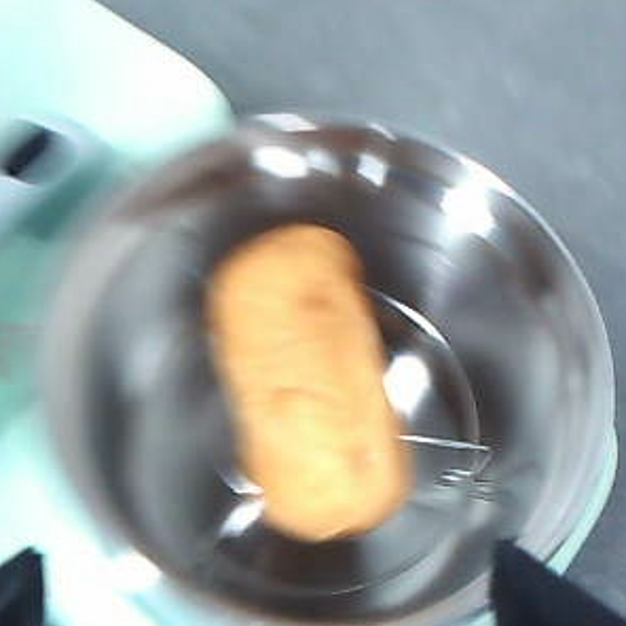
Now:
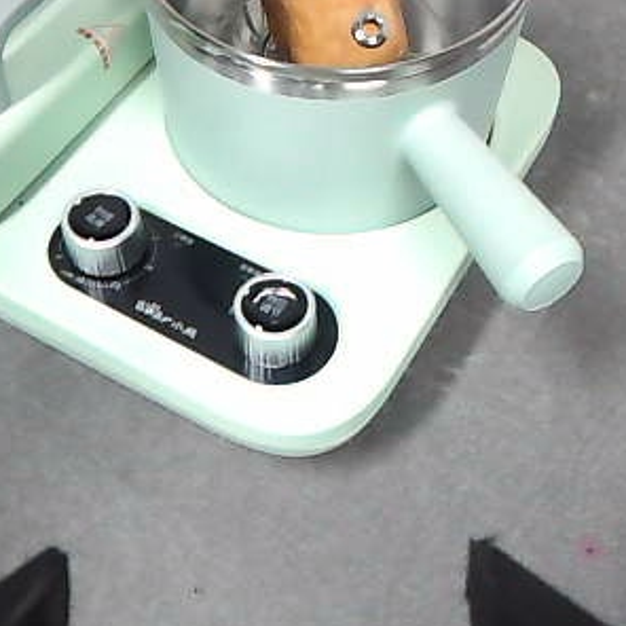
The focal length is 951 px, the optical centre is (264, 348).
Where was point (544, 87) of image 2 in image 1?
[596, 457]
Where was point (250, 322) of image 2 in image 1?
out of view
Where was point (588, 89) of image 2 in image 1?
out of view
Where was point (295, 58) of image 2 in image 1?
[248, 475]
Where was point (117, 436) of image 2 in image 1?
out of view
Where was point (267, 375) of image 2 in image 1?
out of view
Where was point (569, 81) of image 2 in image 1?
out of view
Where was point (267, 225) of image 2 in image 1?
out of view
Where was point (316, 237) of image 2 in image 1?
out of view
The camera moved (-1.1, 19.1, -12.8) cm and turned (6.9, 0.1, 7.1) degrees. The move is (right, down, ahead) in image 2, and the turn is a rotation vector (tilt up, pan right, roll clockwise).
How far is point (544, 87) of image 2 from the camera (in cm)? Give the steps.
In image 1: (596, 457)
Lens distortion: small
Corrected for the turn = (596, 457) rotated by (-6.9, -0.1, -7.1) degrees = (619, 532)
Parallax in y = 532 - 87 = 445 px
Pixels from centre = 532 - 348 = 184 px
Depth = (focal length * move down - pixels from centre * move ahead) / parallax = (951 * 19.1 - 184 * (-12.8)) / 445 = (18164.1 - (-2355.2)) / 445 = 20519.3 / 445 = 46.1 cm
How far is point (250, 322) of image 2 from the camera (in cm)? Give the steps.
In image 1: out of view, so can't triangulate
Depth by eye ≈ 37.3 cm
